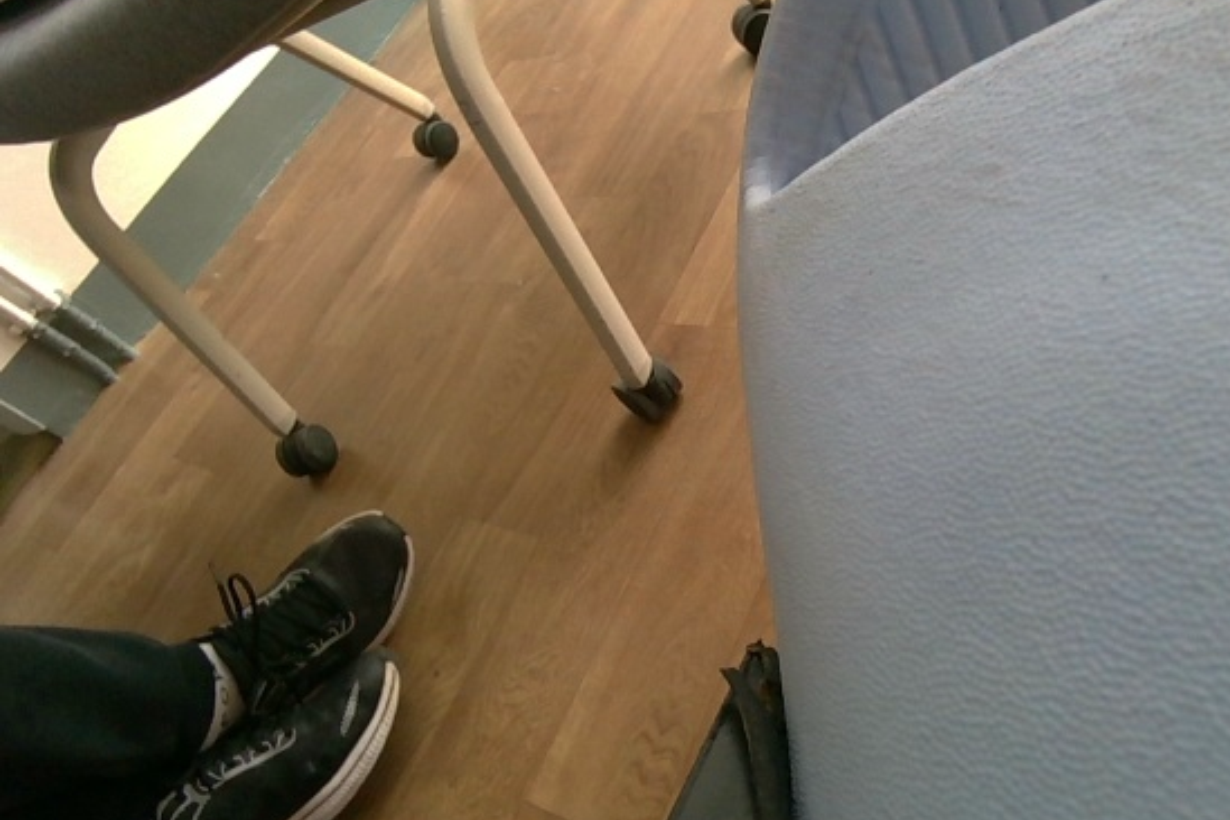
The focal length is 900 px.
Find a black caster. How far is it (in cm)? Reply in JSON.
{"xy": [655, 399], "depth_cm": 74.7}
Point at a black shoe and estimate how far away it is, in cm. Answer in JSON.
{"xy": [281, 776], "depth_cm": 62.2}
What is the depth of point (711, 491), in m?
0.699
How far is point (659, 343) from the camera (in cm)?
81.3
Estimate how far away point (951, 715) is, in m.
0.065
